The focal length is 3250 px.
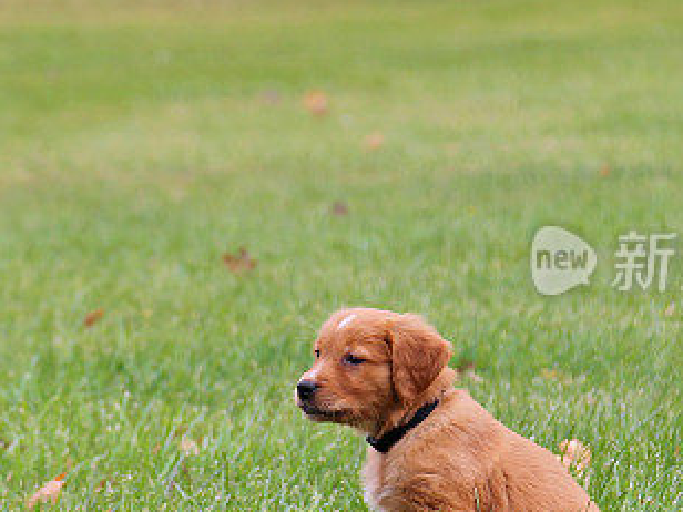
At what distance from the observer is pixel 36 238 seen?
56.7ft

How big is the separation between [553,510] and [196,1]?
44.8 meters

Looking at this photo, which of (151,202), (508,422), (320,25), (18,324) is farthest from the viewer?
(320,25)

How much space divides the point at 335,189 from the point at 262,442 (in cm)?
1125

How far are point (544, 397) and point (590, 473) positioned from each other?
64.1 inches

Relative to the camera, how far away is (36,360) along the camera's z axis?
11.1 metres

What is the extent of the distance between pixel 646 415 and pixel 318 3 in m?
42.2

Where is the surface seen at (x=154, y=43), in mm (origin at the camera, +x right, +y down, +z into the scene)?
(-2411, -2744, 41810)

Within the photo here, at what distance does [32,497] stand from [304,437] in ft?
3.44

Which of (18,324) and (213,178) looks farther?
(213,178)

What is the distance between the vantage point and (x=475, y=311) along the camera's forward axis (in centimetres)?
1177

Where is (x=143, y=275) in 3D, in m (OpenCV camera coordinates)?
(-0.88, 0.09, 14.43)

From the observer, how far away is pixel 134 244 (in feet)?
53.7

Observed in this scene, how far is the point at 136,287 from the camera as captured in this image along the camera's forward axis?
45.6 ft

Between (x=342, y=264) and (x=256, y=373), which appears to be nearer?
(x=256, y=373)

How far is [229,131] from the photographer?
26.9 m

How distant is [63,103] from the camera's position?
31877 millimetres

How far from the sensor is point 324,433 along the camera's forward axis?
916 cm

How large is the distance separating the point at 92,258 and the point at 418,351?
8660 millimetres

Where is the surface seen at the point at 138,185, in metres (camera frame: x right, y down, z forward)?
(-1.36, -0.48, 21.83)

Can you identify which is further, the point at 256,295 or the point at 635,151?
the point at 635,151

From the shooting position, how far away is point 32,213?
19593mm

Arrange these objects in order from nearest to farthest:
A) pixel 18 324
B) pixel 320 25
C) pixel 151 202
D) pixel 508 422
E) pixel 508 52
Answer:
pixel 508 422 < pixel 18 324 < pixel 151 202 < pixel 508 52 < pixel 320 25
